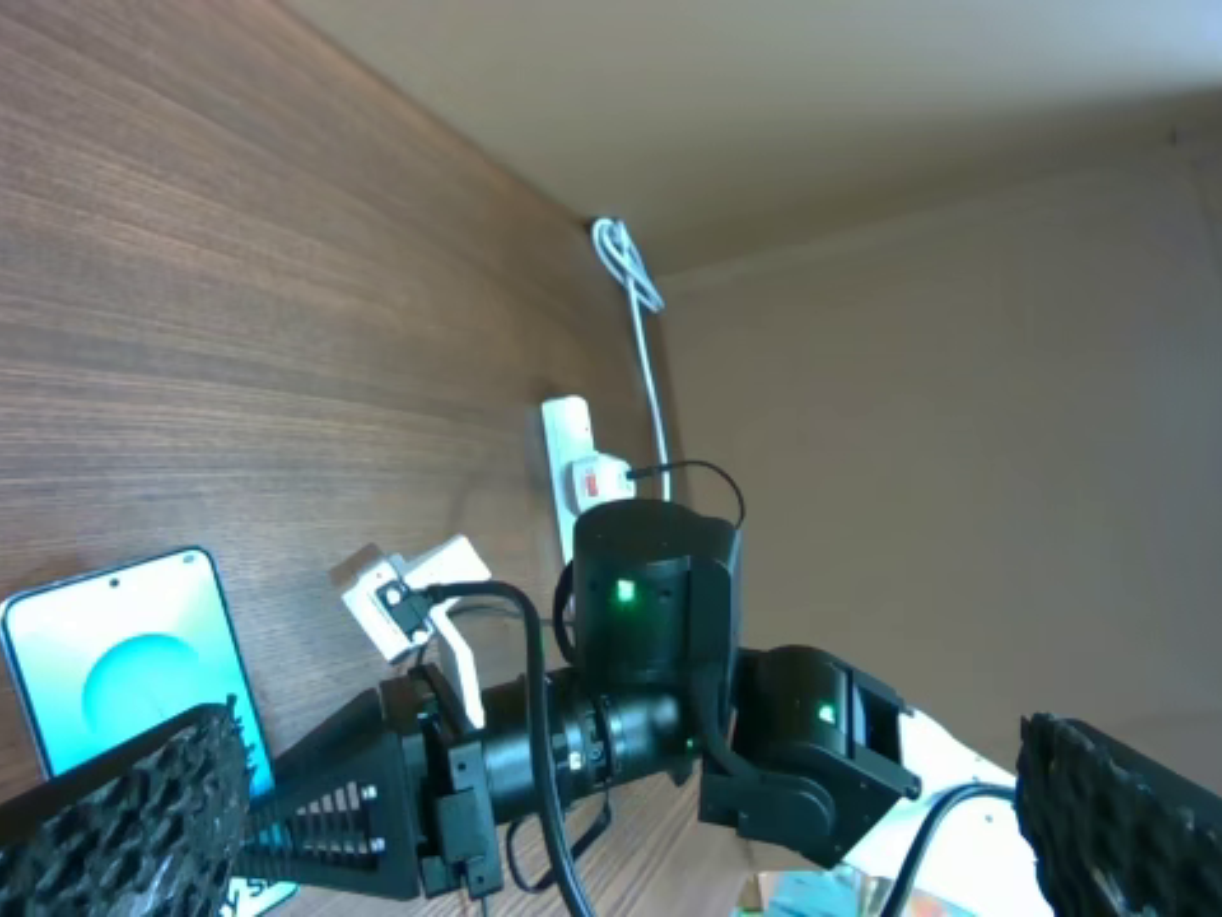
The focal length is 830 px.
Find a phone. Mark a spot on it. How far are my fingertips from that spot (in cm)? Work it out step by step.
Where the fingertips would meet: pixel (639, 754), depth ≈ 9.5 cm
Phone: pixel (118, 635), depth ≈ 30.2 cm
Ahead = object depth − fingertip depth = 30.2 − 9.5 = 20.7 cm
Right of the fingertips ≈ -19.5 cm
Down from the fingertips ≈ 3.0 cm
Total distance = √(ahead² + right² + down²) = √(20.7² + (-19.5)² + 3.0²) = 28.6 cm
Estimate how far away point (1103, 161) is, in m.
0.942
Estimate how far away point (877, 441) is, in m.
1.016
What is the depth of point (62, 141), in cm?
32.5
